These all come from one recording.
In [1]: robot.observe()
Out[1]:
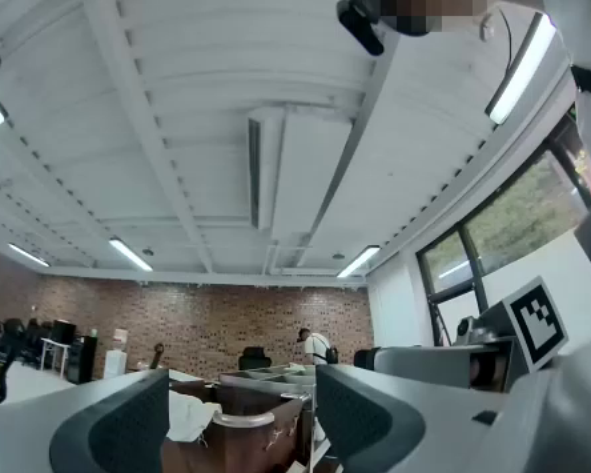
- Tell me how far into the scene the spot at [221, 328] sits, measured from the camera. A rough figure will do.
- 345 centimetres
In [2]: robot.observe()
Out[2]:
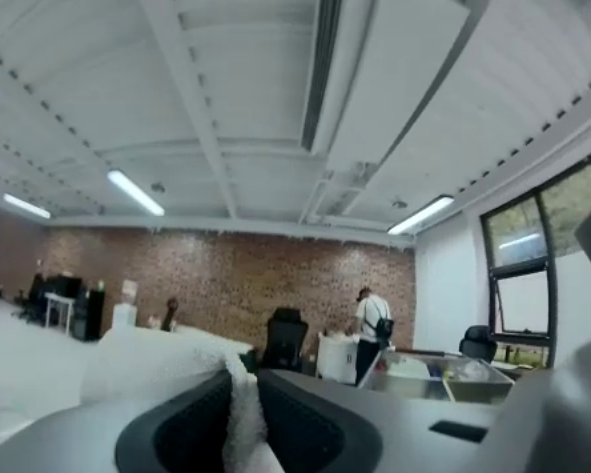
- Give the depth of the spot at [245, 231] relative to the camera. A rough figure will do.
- 354 centimetres
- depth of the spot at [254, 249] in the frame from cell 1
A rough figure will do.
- 355 centimetres
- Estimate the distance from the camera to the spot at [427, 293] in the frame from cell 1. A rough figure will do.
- 329 centimetres
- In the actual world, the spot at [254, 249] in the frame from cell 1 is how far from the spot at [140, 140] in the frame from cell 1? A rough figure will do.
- 254 centimetres
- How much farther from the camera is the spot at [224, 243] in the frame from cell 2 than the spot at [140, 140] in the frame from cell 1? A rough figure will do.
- 209 centimetres
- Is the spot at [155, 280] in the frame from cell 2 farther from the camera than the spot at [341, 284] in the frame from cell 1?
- no
